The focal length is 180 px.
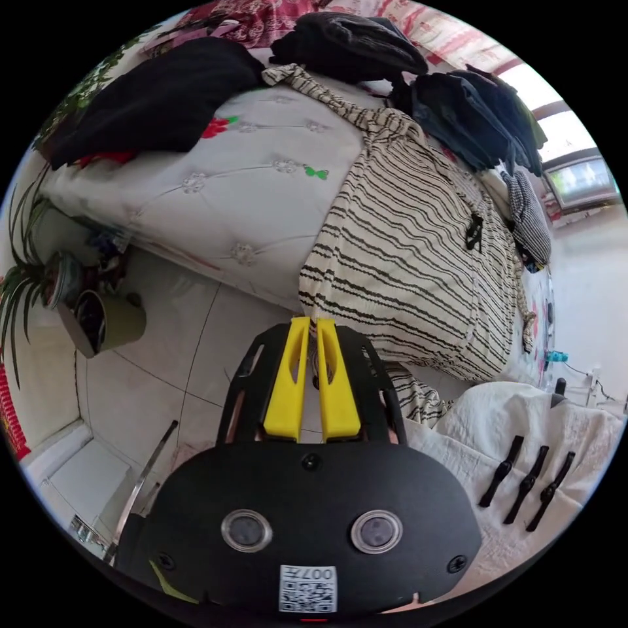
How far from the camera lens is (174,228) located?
0.174 m

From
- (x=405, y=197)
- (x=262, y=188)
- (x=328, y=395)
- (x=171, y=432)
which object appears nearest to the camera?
(x=328, y=395)

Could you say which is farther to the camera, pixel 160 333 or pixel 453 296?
pixel 160 333

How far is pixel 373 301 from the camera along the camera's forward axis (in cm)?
22.3

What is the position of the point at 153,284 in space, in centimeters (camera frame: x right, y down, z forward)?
(-85.2, -18.5, 72.5)

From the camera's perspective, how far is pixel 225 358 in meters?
0.821

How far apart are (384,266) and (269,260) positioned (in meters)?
0.144

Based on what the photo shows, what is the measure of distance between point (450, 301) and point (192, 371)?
1028 millimetres

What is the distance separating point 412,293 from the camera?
0.770 ft

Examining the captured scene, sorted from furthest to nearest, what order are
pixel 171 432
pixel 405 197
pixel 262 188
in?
pixel 171 432 > pixel 405 197 > pixel 262 188

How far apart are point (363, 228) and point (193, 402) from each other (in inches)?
40.87

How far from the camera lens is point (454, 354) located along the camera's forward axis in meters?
0.277

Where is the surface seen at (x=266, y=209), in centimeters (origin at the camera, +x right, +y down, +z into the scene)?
(-5.7, -12.6, 18.4)

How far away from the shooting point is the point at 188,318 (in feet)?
2.550

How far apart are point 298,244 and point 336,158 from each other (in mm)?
170

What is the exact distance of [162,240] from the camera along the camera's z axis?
19.3 cm

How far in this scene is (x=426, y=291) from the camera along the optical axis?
24.1 cm

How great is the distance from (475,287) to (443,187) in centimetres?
23.0

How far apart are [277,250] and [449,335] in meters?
0.291

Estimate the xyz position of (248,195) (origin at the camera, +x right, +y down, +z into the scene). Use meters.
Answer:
(-0.080, -0.145, 0.178)

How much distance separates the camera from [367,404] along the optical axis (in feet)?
0.226

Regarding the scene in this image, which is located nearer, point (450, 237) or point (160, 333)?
point (450, 237)

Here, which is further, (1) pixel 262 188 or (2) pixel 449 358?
(2) pixel 449 358
